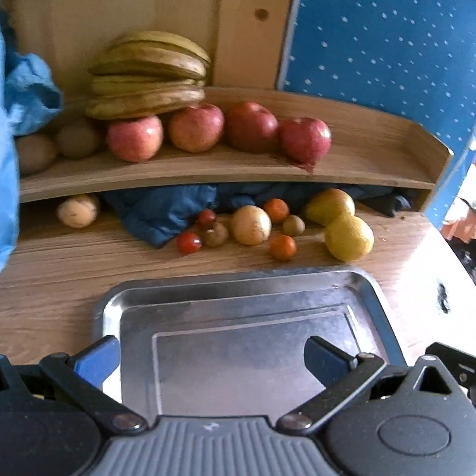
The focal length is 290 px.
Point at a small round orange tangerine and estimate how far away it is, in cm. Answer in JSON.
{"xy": [283, 248], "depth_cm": 31.6}
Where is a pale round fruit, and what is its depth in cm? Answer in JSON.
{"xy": [251, 225], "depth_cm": 31.6}
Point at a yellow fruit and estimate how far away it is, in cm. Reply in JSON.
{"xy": [348, 236], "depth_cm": 30.8}
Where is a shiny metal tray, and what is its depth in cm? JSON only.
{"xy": [208, 345], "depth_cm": 25.7}
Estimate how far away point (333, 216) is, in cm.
34.4
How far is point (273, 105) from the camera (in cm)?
35.5
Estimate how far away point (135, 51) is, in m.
0.237
